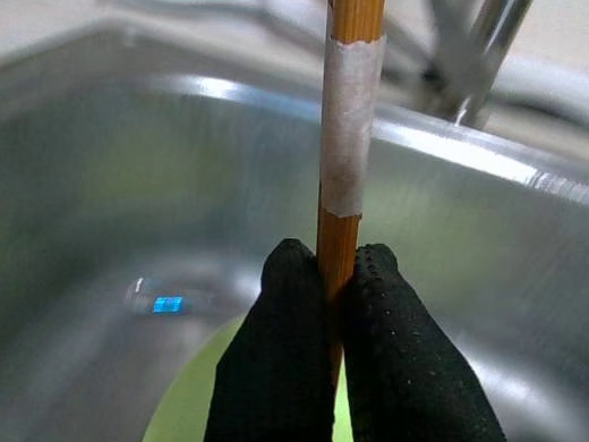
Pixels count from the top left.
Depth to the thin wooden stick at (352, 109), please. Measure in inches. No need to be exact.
About 3 in
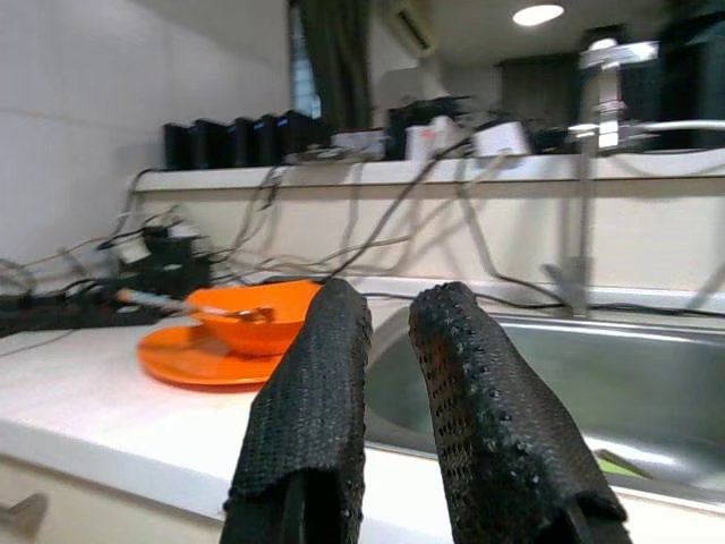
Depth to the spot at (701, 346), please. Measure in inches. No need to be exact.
About 22 in
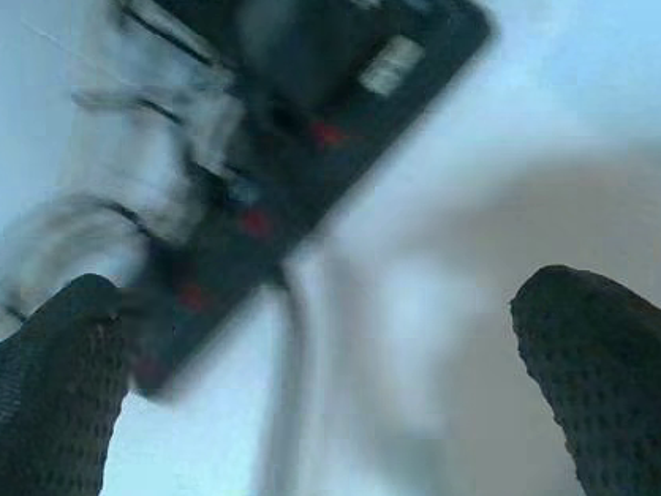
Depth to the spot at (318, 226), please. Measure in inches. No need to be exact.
About 12 in
